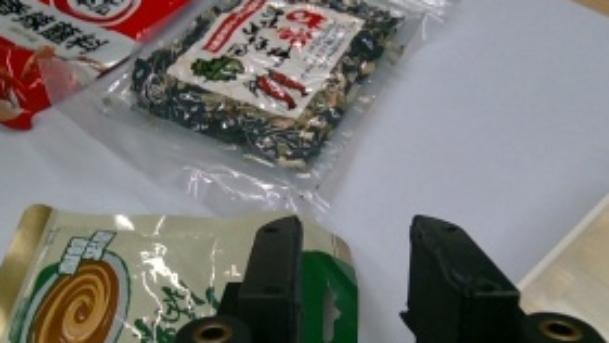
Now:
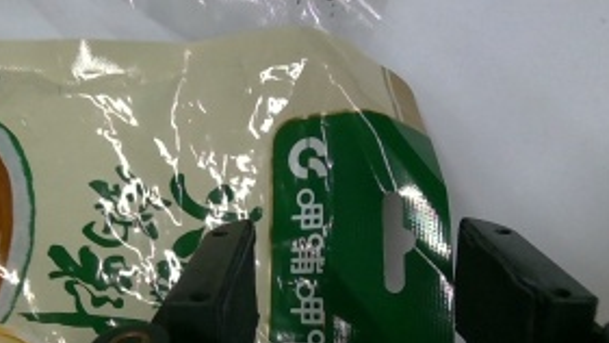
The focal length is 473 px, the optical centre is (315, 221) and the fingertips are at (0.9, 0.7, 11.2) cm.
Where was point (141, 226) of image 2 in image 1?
[187, 313]
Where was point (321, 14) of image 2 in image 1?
[297, 204]
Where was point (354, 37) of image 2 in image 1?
[315, 217]
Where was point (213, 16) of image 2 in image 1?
[238, 205]
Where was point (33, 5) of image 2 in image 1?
[138, 198]
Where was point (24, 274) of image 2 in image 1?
[119, 333]
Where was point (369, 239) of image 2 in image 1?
[315, 313]
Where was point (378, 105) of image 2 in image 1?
[324, 249]
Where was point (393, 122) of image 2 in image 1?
[332, 258]
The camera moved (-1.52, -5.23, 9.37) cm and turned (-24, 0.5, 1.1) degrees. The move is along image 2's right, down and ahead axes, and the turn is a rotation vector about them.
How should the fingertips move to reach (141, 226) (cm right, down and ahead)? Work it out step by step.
Same point in image 1: (187, 313)
Lens distortion: small
Without the rotation = (187, 313) rotated by (24, -0.5, -1.1) degrees = (182, 114)
Shift in y = 114 - 226 = -112 px
Pixels from centre = 114 - 221 = -107 px
Depth = (focal length × move down - pixels from centre × move ahead) / shift = (473 × (-5.23) - (-107) × 9.37) / (-112) = (-2473.79 - (-1002.59)) / (-112) = -1471.2 / (-112) = 13.1 cm
Right of the camera = (x - centre x) × depth / focal length = (141 - 315) × 13.1 / 473 = -4.8 cm
Down from the camera = (y - centre y) × depth / focal length = (226 - 221) × 13.1 / 473 = 0.1 cm
From the fingertips = (right, down, depth) - fingertips = (-4.8, 0.1, 13.1) - (0.9, 0.7, 11.2) = (-5.7, -0.6, 1.9) cm
Between the fingers? no
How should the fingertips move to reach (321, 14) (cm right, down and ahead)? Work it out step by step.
Same point in image 1: (297, 204)
Lens distortion: small
Without the rotation = (297, 204) rotated by (24, -0.5, -1.1) degrees = (288, -10)
Shift in x = 288 - 321 = -33 px
Pixels from centre = 288 - 315 = -27 px
Depth = (focal length × move right - pixels from centre × move ahead) / shift = (473 × (-1.52) - (-27) × 9.37) / (-33) = (-718.96 - (-252.99)) / (-33) = -465.97 / (-33) = 14.1 cm
Right of the camera = (x - centre x) × depth / focal length = (321 - 315) × 14.1 / 473 = 0.2 cm
Down from the camera = (y - centre y) × depth / focal length = (14 - 221) × 14.1 / 473 = -6.2 cm
From the fingertips = (right, down, depth) - fingertips = (0.2, -6.2, 14.1) - (0.9, 0.7, 11.2) = (-0.7, -6.9, 2.9) cm
Between the fingers? no
